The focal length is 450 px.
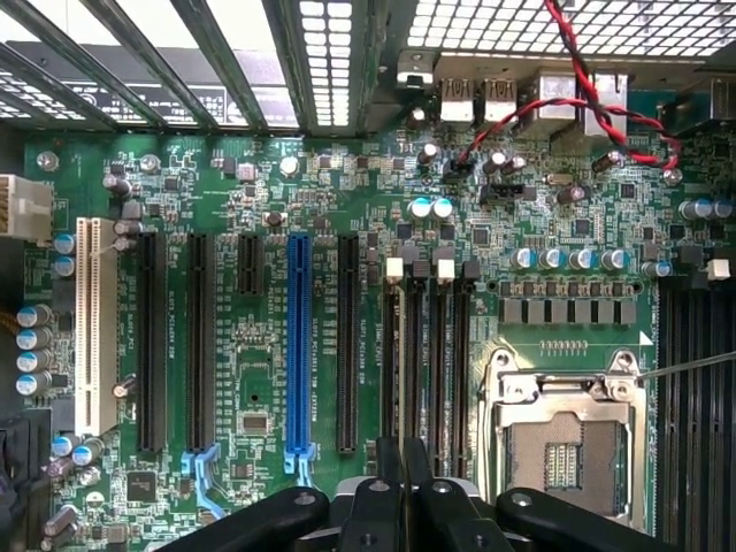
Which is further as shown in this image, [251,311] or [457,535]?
[251,311]

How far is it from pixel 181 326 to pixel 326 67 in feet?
0.400

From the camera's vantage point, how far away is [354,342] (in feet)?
0.640

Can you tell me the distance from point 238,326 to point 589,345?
155 mm

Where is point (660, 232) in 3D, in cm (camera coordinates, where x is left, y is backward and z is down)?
(-13.3, -20.4, -2.2)

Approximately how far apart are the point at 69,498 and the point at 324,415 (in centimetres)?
11.3

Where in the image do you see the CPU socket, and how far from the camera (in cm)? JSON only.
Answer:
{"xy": [564, 442], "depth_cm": 19.9}

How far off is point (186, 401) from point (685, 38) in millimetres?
232

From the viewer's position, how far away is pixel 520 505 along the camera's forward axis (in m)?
0.102

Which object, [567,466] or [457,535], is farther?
[567,466]

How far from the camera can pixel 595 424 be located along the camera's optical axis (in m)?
0.200

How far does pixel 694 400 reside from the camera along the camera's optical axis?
0.665 ft

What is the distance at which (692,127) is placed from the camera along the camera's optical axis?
0.616ft

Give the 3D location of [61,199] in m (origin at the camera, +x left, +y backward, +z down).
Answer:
(0.129, -0.189, -0.034)

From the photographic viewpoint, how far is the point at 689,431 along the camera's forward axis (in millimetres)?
203

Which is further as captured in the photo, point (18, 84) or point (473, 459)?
point (473, 459)

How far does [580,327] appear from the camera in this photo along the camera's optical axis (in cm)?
20.2

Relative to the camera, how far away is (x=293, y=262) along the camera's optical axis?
0.613ft
